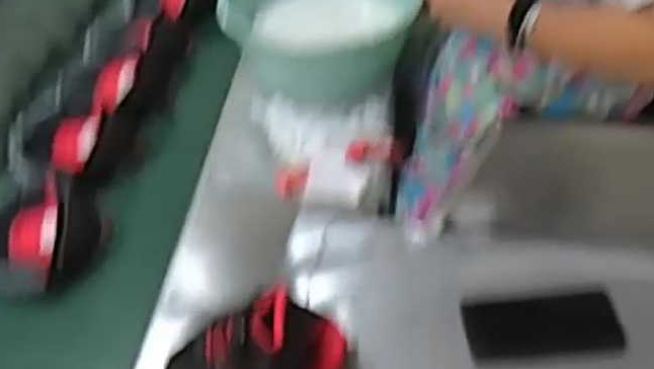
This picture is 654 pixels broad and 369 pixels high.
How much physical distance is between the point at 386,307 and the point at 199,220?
11.16 inches

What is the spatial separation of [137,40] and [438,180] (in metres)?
0.579

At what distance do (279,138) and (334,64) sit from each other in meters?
0.156

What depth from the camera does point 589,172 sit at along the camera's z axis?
3.275 feet

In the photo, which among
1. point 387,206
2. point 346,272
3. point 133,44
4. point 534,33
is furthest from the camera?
point 133,44

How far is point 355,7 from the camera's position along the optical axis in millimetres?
1271

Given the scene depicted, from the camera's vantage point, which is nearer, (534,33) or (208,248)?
(534,33)

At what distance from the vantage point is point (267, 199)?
41.12 inches

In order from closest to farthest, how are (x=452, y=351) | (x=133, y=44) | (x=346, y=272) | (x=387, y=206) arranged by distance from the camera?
(x=452, y=351) → (x=346, y=272) → (x=387, y=206) → (x=133, y=44)

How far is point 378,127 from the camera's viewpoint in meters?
1.132

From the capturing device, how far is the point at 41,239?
1.004 metres

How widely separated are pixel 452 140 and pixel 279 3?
0.421 meters

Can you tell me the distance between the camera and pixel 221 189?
3.522 ft

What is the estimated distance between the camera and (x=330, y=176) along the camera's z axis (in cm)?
105.3

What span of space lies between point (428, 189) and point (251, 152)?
10.05 inches

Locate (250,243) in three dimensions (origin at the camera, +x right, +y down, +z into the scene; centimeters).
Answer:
(-9.4, 7.3, 99.3)

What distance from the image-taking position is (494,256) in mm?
919

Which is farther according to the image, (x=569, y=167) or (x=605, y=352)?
(x=569, y=167)

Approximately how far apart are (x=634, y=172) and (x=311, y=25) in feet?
1.768

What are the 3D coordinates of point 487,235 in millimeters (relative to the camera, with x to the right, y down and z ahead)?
(189, 60, 939)

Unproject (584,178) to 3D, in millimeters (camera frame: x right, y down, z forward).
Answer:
(326, -7, 1000)

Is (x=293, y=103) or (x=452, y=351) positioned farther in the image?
(x=293, y=103)

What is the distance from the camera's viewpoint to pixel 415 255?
0.944 meters
